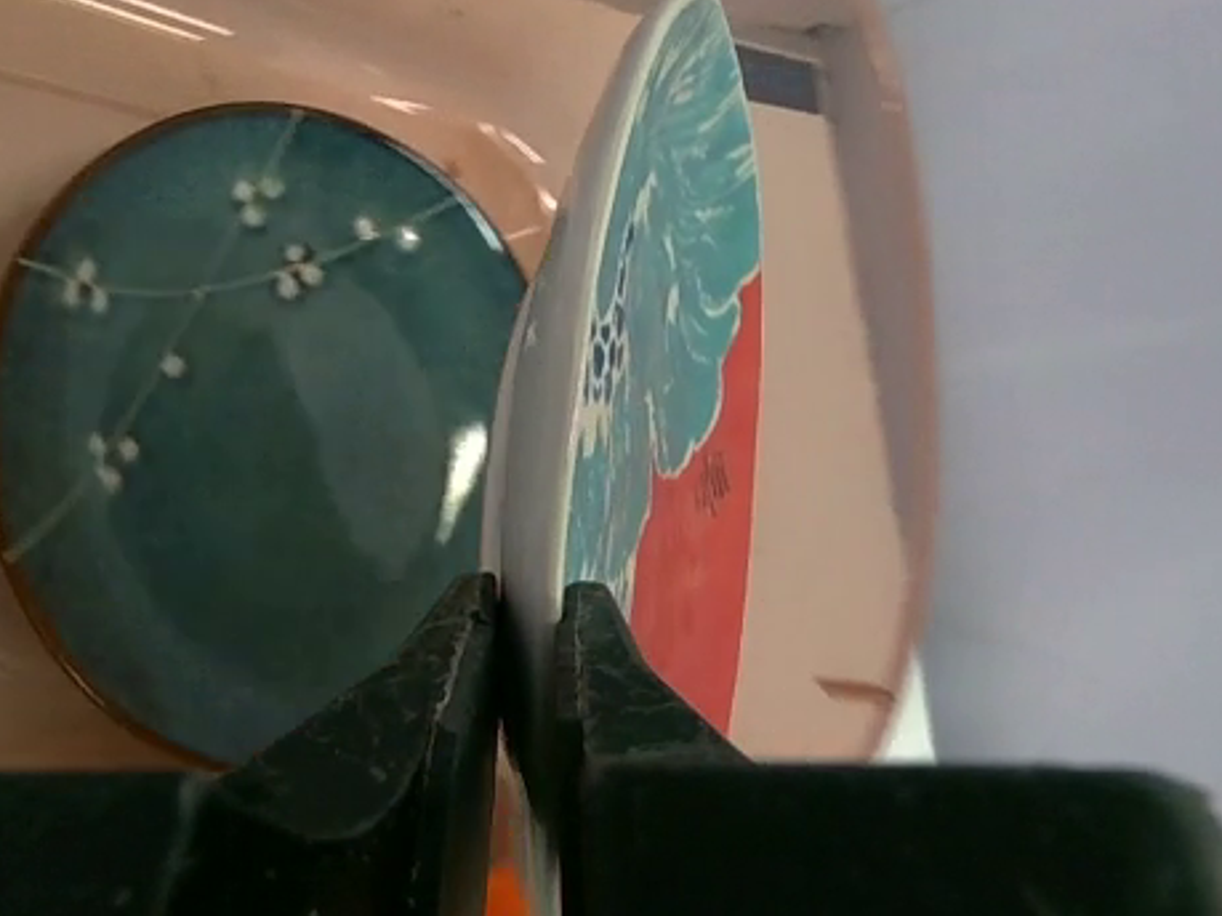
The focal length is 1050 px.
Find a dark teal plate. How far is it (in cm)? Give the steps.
Position in the image: (235, 422)
Endpoints: (176, 750), (291, 105)
Size in the image = sqrt((291 - 176)**2 + (750 - 105)**2) = 655 px
Real size ~ 19.8 cm
Depth = focal length * real size / size in the image = 1050 * 19.8 / 655 = 31.7 cm
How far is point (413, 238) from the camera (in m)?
0.365
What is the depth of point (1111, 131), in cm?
62.8
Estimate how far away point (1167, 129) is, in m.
0.609
